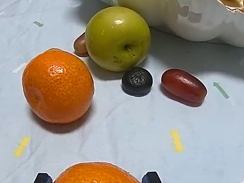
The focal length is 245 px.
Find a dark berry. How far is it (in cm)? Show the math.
Location: (136, 81)
Opposite edges: (121, 82), (152, 82)
Apparent size = 152 - 121 = 31 px
Actual size ≈ 2.2 cm
Distance = focal length · actual size / apparent size = 245 · 2.2 / 31 = 17.4 cm
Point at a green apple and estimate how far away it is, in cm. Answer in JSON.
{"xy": [118, 39], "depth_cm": 15.8}
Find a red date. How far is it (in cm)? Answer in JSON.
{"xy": [183, 87], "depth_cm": 15.6}
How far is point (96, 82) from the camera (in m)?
0.18
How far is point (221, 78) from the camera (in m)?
0.17
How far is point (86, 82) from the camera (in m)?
0.14
